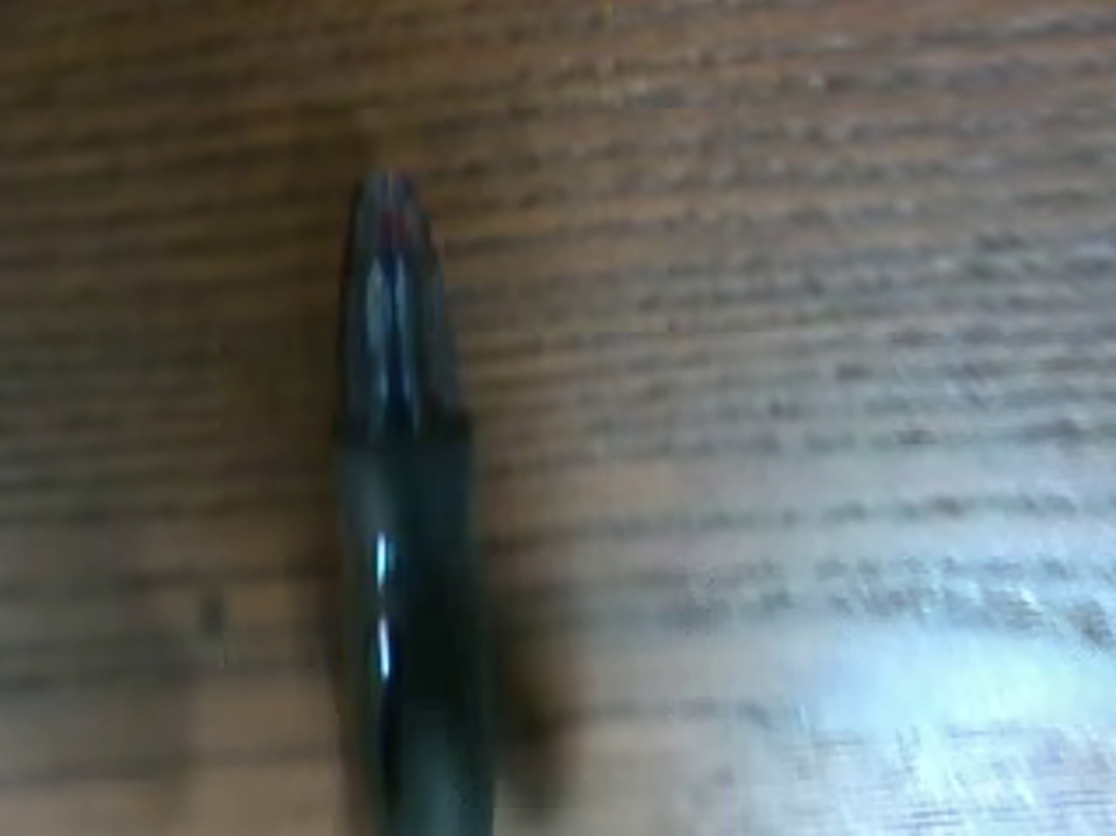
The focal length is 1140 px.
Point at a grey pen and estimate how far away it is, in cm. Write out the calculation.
Location: (418, 652)
Endpoints: (350, 662), (486, 656)
Size in the image = √((486 − 350)² + (662 − 656)²) = 136 px
True size ≈ 1.2 cm
Depth = focal length × true size / size in the image = 1140 × 1.2 / 136 = 10.1 cm
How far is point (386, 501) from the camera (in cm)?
8.9
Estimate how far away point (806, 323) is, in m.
0.089
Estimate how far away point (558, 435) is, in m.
0.093
